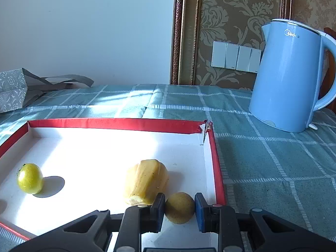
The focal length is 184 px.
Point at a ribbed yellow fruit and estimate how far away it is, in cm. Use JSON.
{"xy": [145, 181], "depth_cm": 16.6}
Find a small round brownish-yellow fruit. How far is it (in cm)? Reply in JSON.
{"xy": [179, 208], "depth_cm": 12.8}
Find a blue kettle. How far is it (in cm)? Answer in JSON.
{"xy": [288, 79], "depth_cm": 29.3}
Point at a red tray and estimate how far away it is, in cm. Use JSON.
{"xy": [217, 161], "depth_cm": 18.2}
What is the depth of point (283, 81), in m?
0.301
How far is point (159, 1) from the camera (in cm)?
45.1
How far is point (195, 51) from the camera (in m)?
0.520
